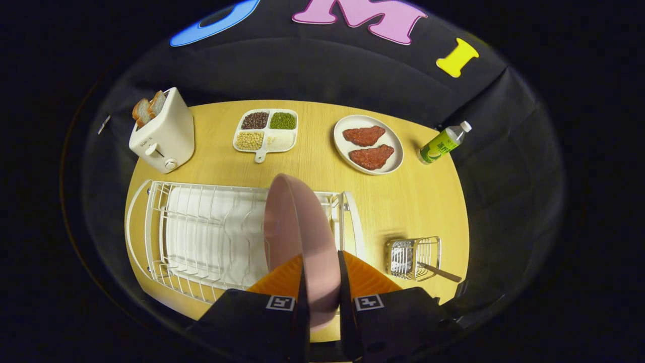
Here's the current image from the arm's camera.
Prompt: What is the depth value of the spoon at pixel (437, 271) in cm?
Response: ~22.9 centimeters.

Prompt: How far away from the viewer does the basket at pixel (414, 258) sit in cm?
Response: ~24.0 centimeters.

Prompt: The rack at pixel (201, 237) is further than the spot at pixel (327, 303) by how much in cm?
Response: ~17.9 centimeters.

